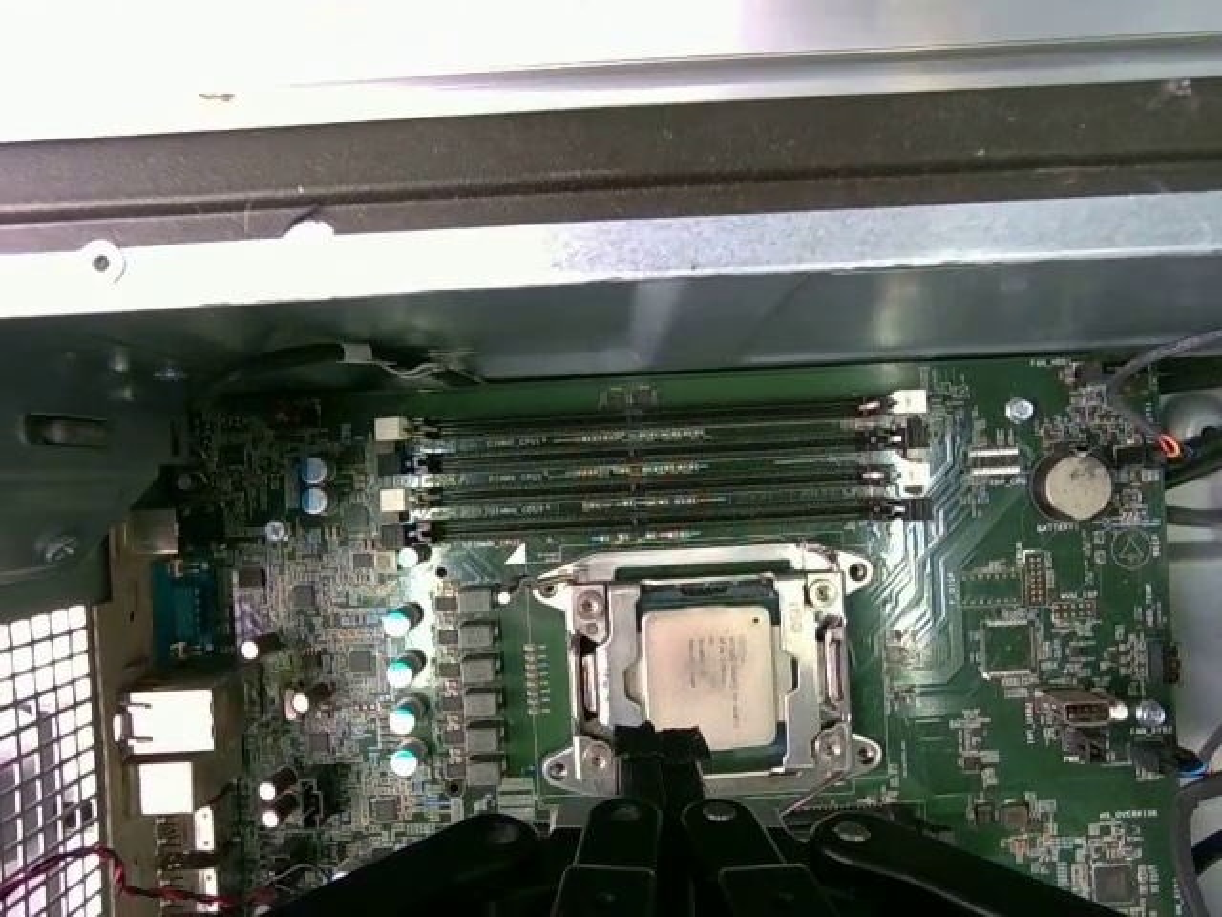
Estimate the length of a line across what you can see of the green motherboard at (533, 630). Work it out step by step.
Physical size: about 30.4 cm
Edge pixels: (160, 628), (1168, 636)
Size in the image = sqrt((1168 - 160)^2 + (636 - 628)^2) = 1008 px
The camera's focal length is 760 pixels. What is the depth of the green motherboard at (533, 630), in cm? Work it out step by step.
Distance = focal length * physical size / size in the image = 760 * 30.4 / 1008 = 22.9 cm
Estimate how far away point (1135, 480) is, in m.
0.229
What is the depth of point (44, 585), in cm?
18.0
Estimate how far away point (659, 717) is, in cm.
22.1
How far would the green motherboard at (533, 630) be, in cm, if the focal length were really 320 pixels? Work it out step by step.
Distance = focal length * physical size / size in the image = 320 * 30.4 / 1008 = 9.7 cm
